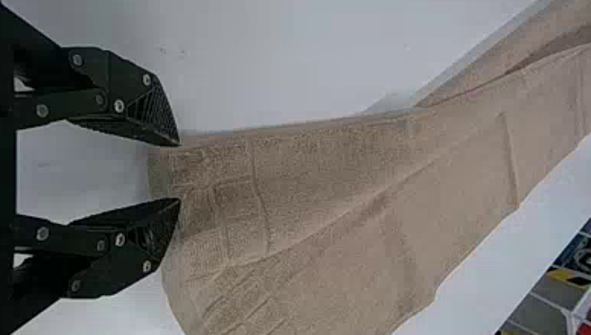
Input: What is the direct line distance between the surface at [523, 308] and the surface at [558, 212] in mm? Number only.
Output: 1938
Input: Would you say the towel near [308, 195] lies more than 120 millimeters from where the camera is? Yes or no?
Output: Yes.
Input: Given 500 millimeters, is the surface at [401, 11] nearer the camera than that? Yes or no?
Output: Yes.
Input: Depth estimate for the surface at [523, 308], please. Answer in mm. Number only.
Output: 2019
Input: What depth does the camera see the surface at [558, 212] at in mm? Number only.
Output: 540
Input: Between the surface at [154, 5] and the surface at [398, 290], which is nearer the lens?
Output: surface at [154, 5]
